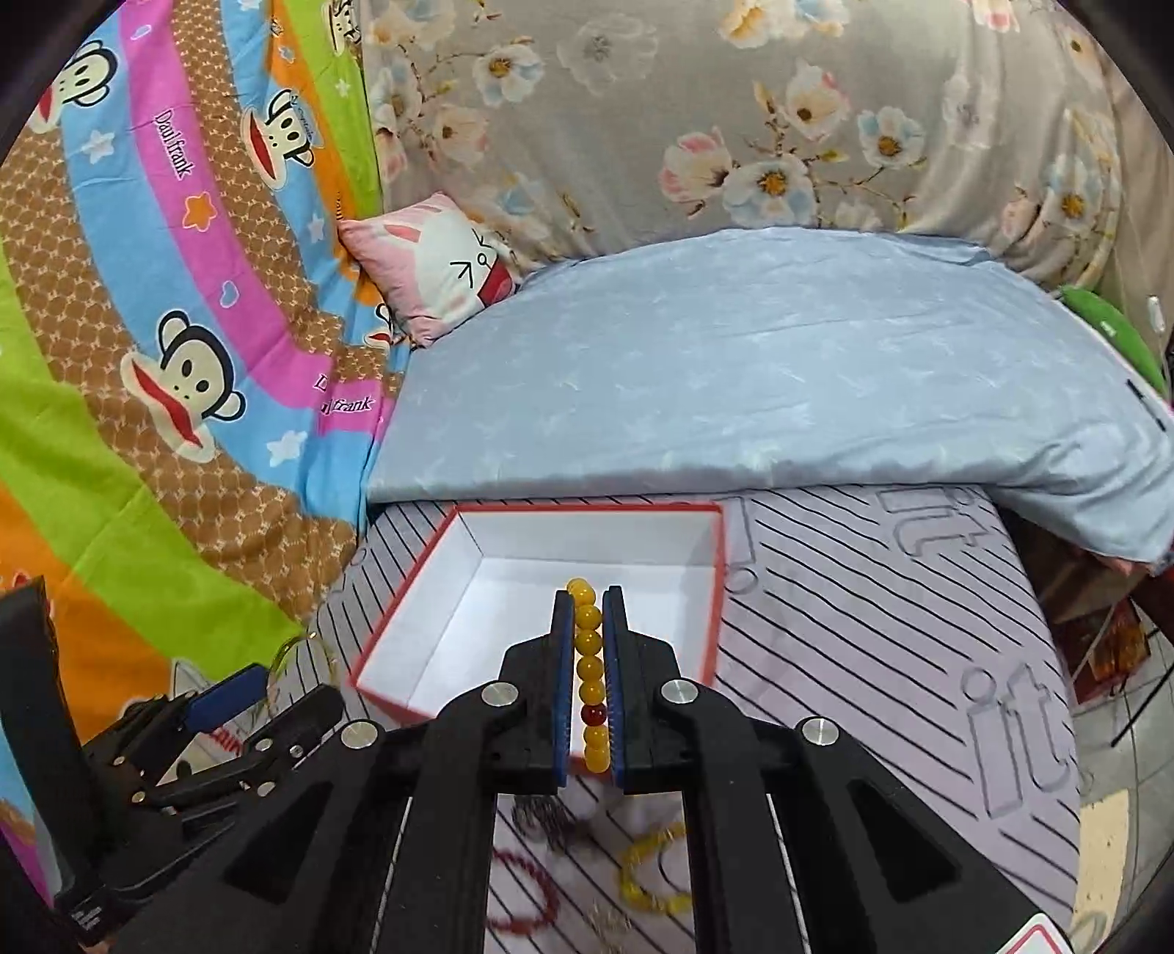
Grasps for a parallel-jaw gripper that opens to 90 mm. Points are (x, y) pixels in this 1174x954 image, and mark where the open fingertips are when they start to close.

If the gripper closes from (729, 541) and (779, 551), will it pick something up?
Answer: No

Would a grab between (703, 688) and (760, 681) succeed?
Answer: No

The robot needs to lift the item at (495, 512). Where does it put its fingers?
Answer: [[696, 592], [745, 585]]

